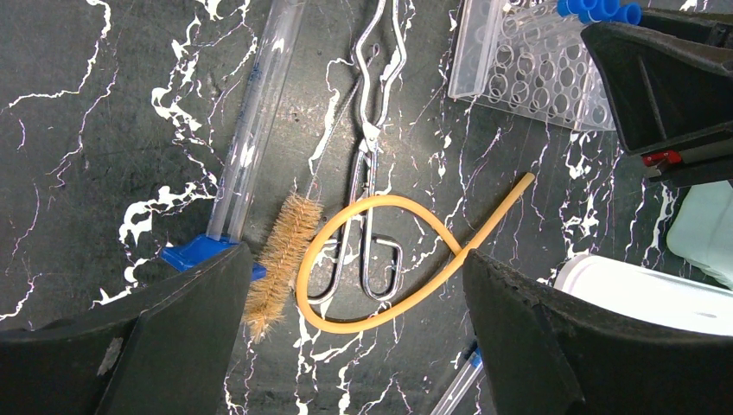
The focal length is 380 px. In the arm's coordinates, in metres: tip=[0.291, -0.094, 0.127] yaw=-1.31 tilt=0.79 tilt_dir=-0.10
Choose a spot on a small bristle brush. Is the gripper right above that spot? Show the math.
Small bristle brush: pixel (298, 218)
Spot straight below the gripper: (306, 218)
Gap right in the image ≈ -0.005 m
Gap up in the image ≈ 0.000 m
Image right, in the arm's axes = (cos(yaw), sin(yaw)) = (cos(-1.31), sin(-1.31)) = (0.258, -0.966)
Image up, in the arm's axes = (-sin(yaw), cos(yaw)) = (0.966, 0.258)
Move = gap right × image right + gap up × image up = -0.005 × (0.258, -0.966) + 0.000 × (0.966, 0.258) = (-0.001, 0.005) m
New position = tip + move = (0.291, -0.094) + (-0.001, 0.005) = (0.290, -0.089) m
Length of the move = √((-0.001)² + 0.005²) = 0.005 m
Lined up (within 0.02 m)? 0.005 < 0.02, so yes
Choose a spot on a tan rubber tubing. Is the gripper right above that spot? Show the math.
Tan rubber tubing: pixel (337, 328)
Spot straight below the gripper: (306, 218)
Gap right in the image ≈ 0.023 m
Gap up in the image ≈ -0.083 m
Image right, in the arm's axes = (cos(yaw), sin(yaw)) = (cos(-1.31), sin(-1.31)) = (0.258, -0.966)
Image up, in the arm's axes = (-sin(yaw), cos(yaw)) = (0.966, 0.258)
Move = gap right × image right + gap up × image up = 0.023 × (0.258, -0.966) + (-0.083) × (0.966, 0.258) = (-0.074, -0.044) m
New position = tip + move = (0.291, -0.094) + (-0.074, -0.044) = (0.217, -0.138) m
Length of the move = √((-0.074)² + (-0.044)²) = 0.086 m
Lined up (within 0.02 m)? 0.086 ≥ 0.02, so no
